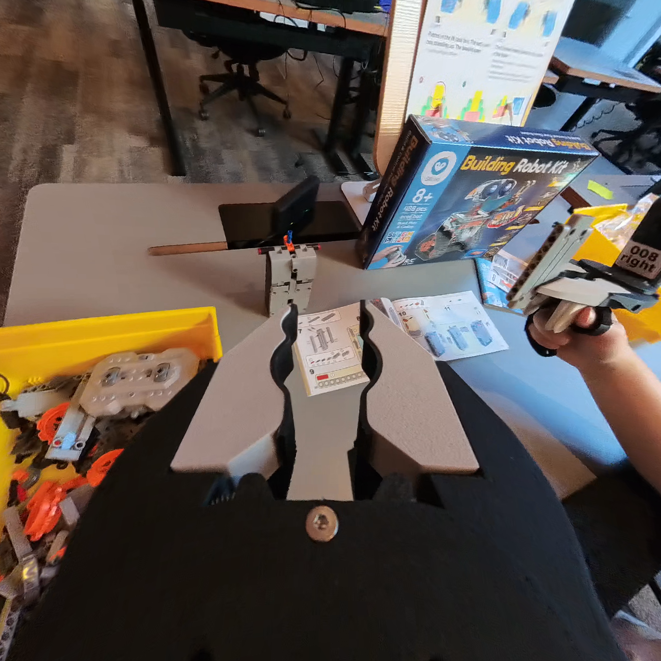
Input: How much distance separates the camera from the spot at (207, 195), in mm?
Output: ~515mm.
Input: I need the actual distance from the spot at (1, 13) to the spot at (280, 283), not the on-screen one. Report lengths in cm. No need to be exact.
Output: ~367cm.
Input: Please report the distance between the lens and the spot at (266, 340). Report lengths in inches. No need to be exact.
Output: ~4in.
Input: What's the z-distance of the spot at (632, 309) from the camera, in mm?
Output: ~265mm.
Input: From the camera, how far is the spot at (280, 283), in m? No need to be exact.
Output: ~0.35m.
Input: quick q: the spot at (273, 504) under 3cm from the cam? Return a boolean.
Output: False
